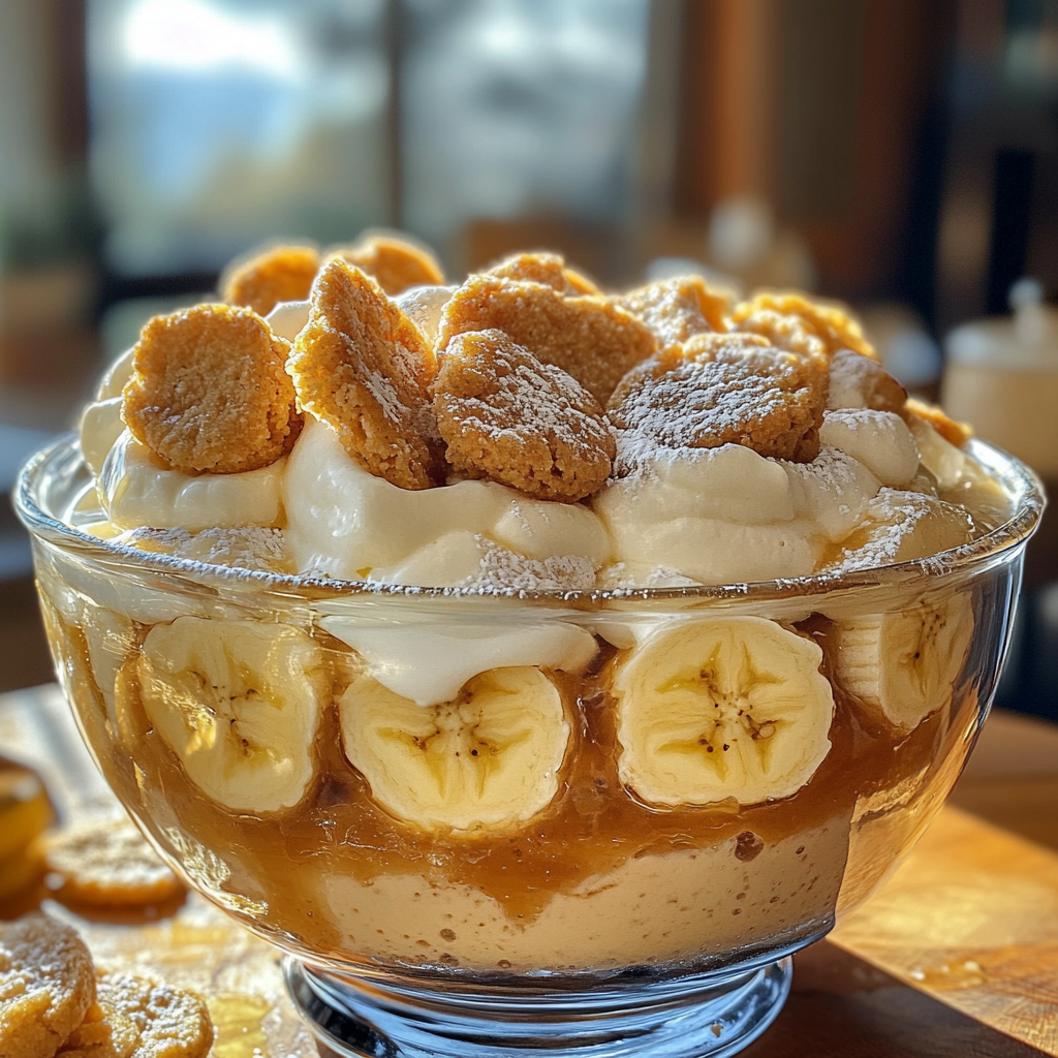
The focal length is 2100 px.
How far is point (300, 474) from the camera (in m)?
0.34
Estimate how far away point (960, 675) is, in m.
0.35
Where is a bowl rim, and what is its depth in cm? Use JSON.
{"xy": [339, 587], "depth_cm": 30.9}
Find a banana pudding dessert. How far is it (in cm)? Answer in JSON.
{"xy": [519, 614], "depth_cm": 30.6}
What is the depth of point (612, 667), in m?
0.31
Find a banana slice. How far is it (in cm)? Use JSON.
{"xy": [459, 748], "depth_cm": 31.9}
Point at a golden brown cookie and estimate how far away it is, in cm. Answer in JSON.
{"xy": [367, 377], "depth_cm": 33.2}
